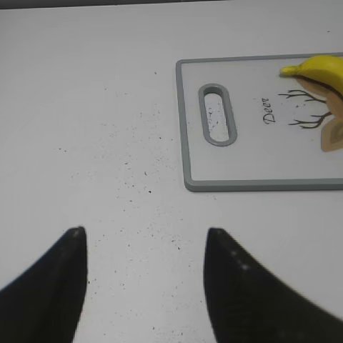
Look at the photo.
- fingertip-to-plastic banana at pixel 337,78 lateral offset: Right by 0.246 meters
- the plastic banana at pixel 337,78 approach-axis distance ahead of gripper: 0.358 meters
